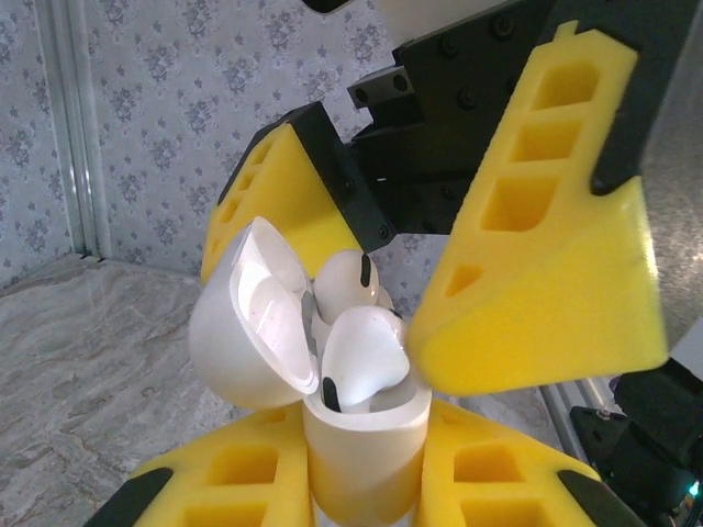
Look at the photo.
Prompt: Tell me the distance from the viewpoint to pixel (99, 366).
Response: 18.3 inches

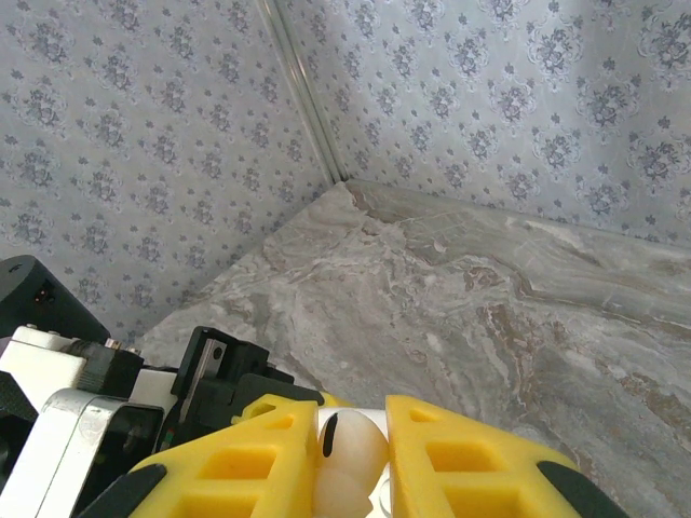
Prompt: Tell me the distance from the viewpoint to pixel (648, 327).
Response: 17.0 inches

